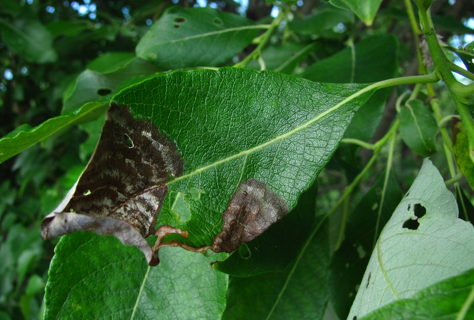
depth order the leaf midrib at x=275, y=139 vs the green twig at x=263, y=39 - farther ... green twig
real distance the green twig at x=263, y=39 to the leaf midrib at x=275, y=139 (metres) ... 0.070
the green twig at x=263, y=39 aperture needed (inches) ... 0.1
